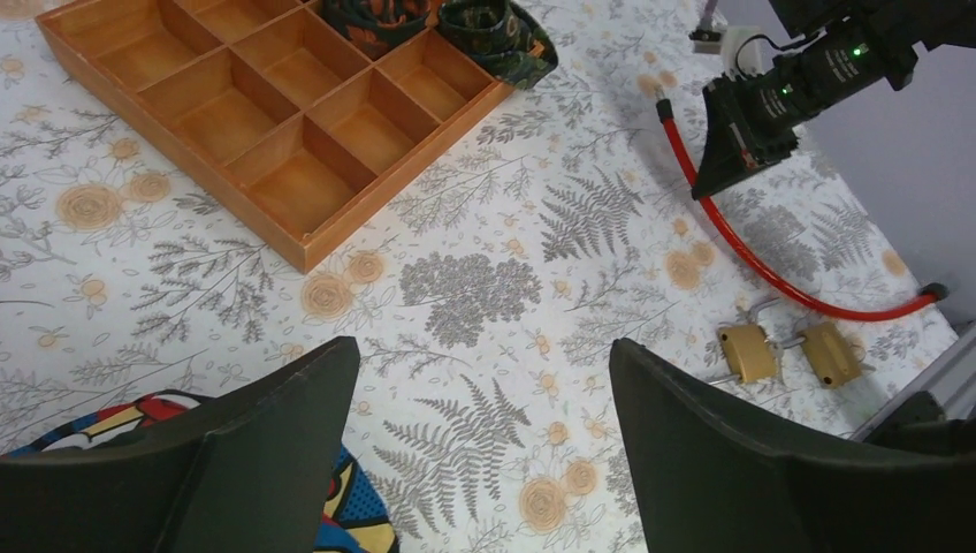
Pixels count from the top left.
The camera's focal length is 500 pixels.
To line up with the wooden tray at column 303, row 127, the gripper must shift left.
The z-distance from the camera to the colourful cloth at column 353, row 529 is 30 cm.
To be level with the wooden tray, the gripper must still advance 28 cm.
The left-right offset of the colourful cloth at column 353, row 529 with respect to the end effector is 8 cm left.
